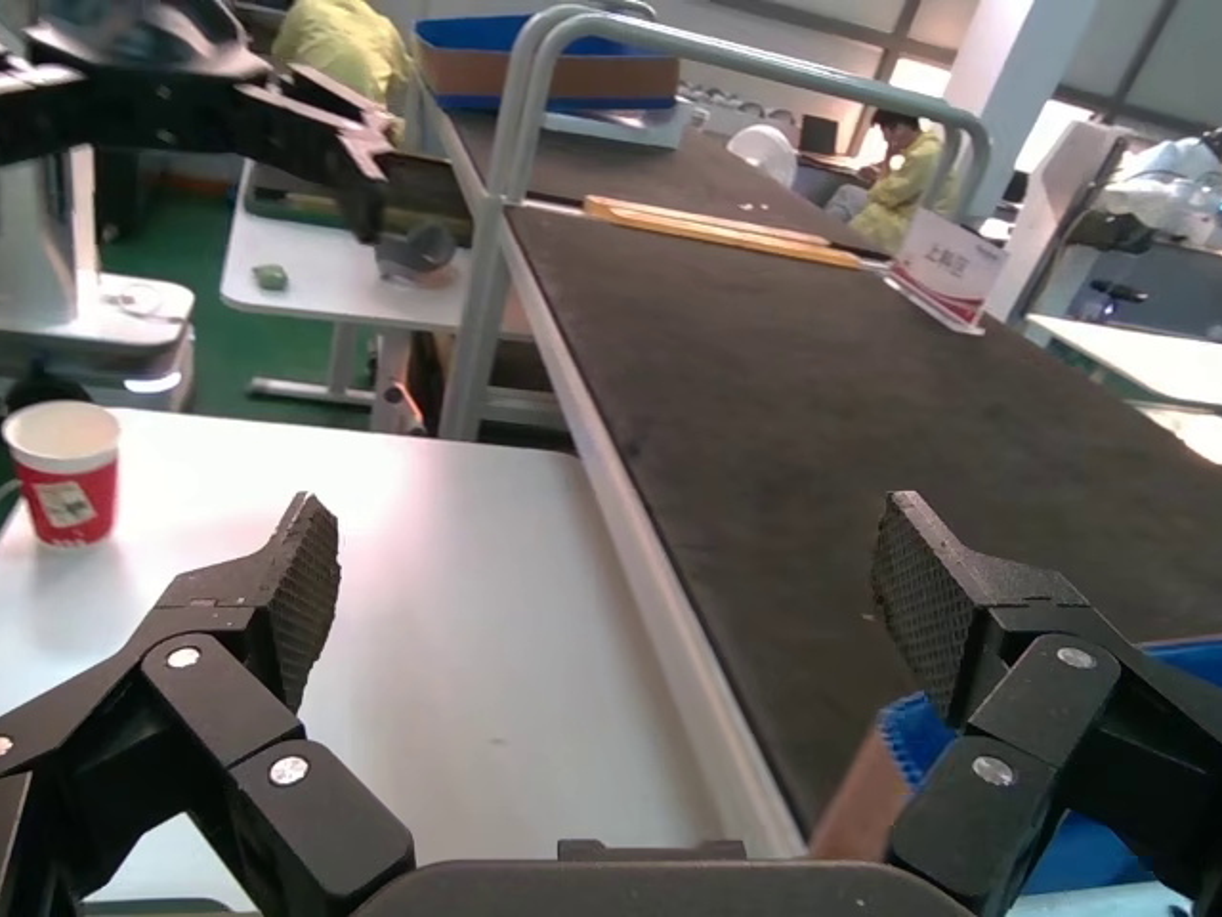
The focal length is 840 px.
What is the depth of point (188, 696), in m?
0.09
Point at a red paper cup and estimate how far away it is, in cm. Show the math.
Location: (63, 470)
Edges: (61, 398), (61, 545)
Size in the image = 545 − 398 = 147 px
Real size ≈ 11.7 cm
Depth = focal length × real size / size in the image = 840 × 11.7 / 147 = 66.9 cm
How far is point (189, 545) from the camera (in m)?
0.70
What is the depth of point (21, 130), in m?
0.26
